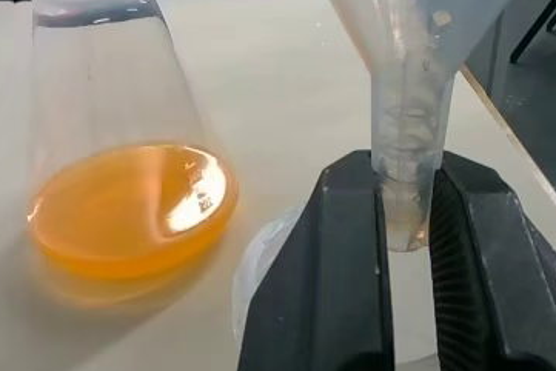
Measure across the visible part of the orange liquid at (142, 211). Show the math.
Real size ≈ 8.6 cm
Opposite edges: (29, 220), (235, 205)
Size in pixels = √((235 − 29)² + (220 − 205)²) = 207 px
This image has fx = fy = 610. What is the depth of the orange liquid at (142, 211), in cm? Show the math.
Distance from the camera = focal length × real size ÷ size in pixels = 610 × 8.6 ÷ 207 = 25.3 cm
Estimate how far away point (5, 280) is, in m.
0.252
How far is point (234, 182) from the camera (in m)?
0.302
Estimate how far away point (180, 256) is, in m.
0.258
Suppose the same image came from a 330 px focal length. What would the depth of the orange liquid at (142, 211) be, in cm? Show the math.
Distance from the camera = focal length × real size ÷ size in pixels = 330 × 8.6 ÷ 207 = 13.7 cm
